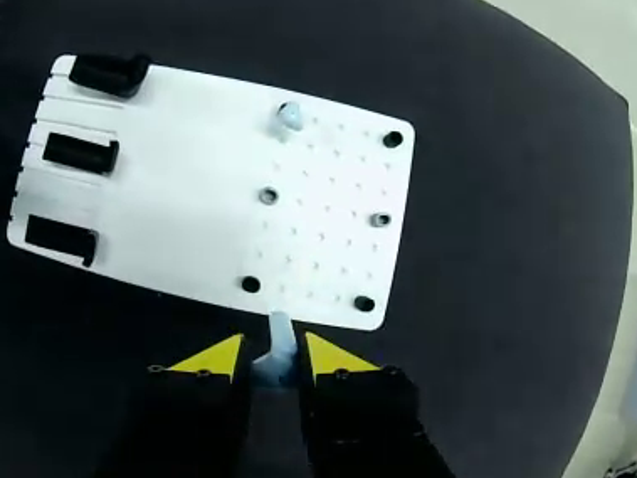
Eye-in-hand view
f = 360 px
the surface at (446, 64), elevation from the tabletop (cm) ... 0
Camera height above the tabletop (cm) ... 25
